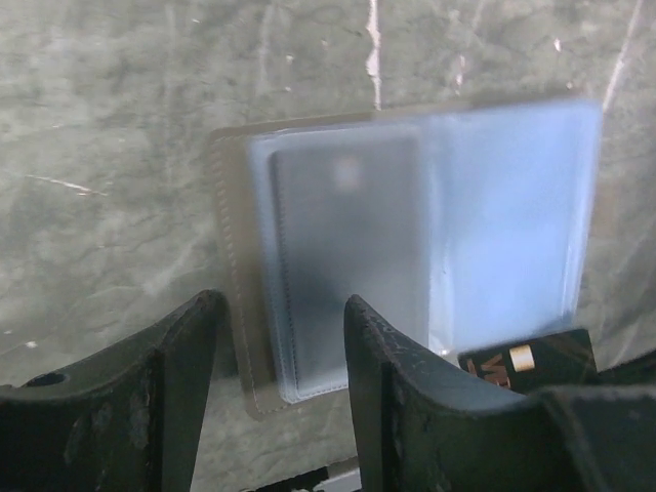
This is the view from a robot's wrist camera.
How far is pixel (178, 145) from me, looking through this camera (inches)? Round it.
5 inches.
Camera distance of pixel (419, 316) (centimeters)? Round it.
19 centimeters.
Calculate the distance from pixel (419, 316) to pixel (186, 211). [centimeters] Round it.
10 centimeters.
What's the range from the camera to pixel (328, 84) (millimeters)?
150 millimeters.
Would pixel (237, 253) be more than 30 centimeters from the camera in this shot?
No.
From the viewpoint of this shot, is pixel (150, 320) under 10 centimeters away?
No.
